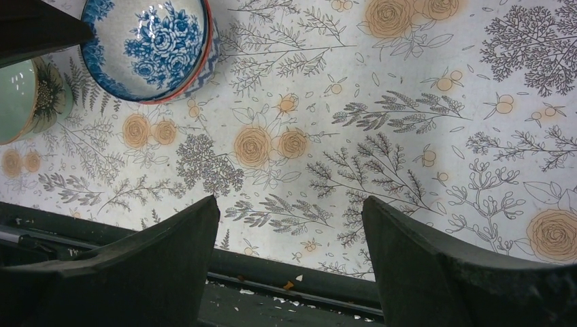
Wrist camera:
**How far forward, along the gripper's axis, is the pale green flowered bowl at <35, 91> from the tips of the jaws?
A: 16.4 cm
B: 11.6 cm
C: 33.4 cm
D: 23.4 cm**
A

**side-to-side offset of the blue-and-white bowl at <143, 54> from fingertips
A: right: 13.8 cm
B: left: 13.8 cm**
B

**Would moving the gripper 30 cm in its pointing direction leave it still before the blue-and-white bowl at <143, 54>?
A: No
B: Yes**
A

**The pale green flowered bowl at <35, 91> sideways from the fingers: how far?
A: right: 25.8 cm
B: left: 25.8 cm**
B

